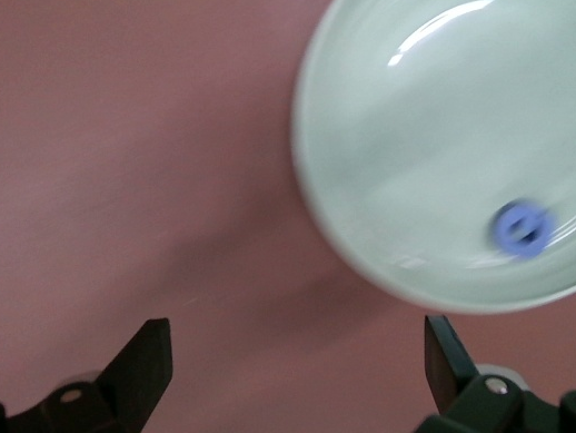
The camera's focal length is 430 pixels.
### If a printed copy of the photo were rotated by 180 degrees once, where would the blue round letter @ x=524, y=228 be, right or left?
left

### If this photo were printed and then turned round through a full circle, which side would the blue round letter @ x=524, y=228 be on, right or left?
right

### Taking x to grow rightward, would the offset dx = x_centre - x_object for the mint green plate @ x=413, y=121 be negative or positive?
negative

